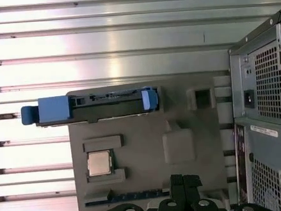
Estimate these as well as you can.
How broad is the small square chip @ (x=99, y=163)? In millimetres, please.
about 34 millimetres
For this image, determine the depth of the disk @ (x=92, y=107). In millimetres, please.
about 222 millimetres
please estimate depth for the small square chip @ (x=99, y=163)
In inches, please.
about 14.0 inches
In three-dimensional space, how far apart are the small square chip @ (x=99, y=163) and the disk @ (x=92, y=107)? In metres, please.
about 0.163 metres
